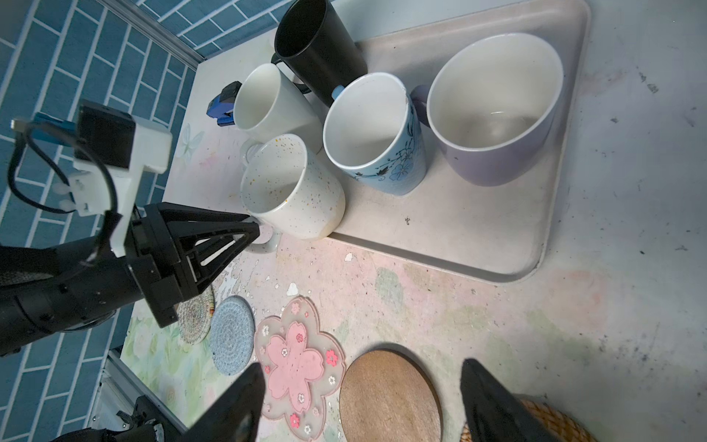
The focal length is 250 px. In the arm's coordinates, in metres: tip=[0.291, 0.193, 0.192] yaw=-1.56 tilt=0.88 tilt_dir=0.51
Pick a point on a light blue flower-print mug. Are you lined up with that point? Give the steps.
Light blue flower-print mug: pixel (378, 133)
Going straight down, the gripper lands at: (449, 332)
Gap right in the image ~ -0.045 m
Gap up in the image ~ 0.192 m
Image right, in the arm's axes = (cos(yaw), sin(yaw)) = (cos(-1.56), sin(-1.56)) = (0.011, -1.000)
Image up, in the arm's axes = (-sin(yaw), cos(yaw)) = (1.000, 0.011)
Move = gap right * image right + gap up * image up = -0.045 * (0.011, -1.000) + 0.192 * (1.000, 0.011) = (0.192, 0.047) m
Goal = tip + move = (0.291, 0.193) + (0.192, 0.047) = (0.483, 0.240) m
Distance to move = sqrt(0.192**2 + 0.047**2) = 0.198 m
Lined up (within 0.02 m)? 0.198 >= 0.02, so no
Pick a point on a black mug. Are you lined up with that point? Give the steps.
Black mug: pixel (317, 41)
Going straight down, the gripper lands at: (449, 332)
Gap right in the image ~ -0.093 m
Gap up in the image ~ 0.290 m
Image right, in the arm's axes = (cos(yaw), sin(yaw)) = (cos(-1.56), sin(-1.56)) = (0.011, -1.000)
Image up, in the arm's axes = (-sin(yaw), cos(yaw)) = (1.000, 0.011)
Move = gap right * image right + gap up * image up = -0.093 * (0.011, -1.000) + 0.290 * (1.000, 0.011) = (0.289, 0.096) m
Goal = tip + move = (0.291, 0.193) + (0.289, 0.096) = (0.580, 0.289) m
Distance to move = sqrt(0.289**2 + 0.096**2) = 0.305 m
Lined up (within 0.02 m)? 0.305 >= 0.02, so no
